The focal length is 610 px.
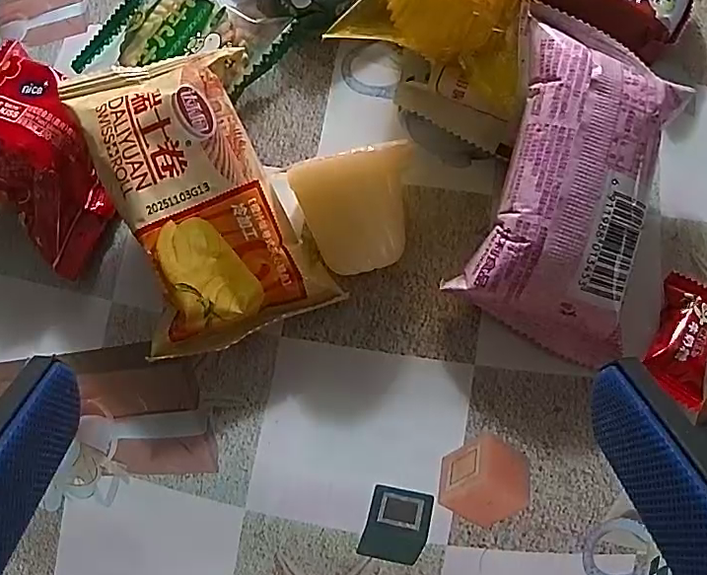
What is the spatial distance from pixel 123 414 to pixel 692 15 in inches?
11.59

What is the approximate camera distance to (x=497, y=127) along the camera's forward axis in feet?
0.68

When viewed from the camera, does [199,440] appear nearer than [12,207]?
Yes

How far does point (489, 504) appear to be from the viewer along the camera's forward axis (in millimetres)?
191

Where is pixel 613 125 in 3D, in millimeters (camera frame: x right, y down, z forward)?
(80, -47, 169)

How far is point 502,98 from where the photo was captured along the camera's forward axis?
200mm

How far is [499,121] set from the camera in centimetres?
20.7

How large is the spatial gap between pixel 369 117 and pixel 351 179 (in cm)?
5.3

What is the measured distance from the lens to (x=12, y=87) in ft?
0.66

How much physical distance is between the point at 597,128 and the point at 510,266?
0.05m

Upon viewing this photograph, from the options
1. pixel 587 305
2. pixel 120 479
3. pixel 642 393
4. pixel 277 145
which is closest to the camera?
pixel 642 393

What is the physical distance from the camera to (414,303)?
21.1 centimetres

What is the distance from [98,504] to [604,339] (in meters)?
0.18

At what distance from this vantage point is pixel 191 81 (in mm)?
183

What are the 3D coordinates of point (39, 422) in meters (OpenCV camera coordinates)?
(-0.055, 0.026, 0.096)

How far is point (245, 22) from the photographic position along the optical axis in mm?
224

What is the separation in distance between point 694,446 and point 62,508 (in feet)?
0.68

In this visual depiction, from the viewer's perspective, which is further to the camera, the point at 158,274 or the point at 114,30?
the point at 114,30

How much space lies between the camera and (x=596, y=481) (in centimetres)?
19.0

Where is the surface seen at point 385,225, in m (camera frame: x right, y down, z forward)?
(0.010, -0.020, 0.193)

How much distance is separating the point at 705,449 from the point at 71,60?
0.28 metres

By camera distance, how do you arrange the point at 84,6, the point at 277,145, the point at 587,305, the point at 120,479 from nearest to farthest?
the point at 587,305, the point at 120,479, the point at 277,145, the point at 84,6

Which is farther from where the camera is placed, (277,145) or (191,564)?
(277,145)
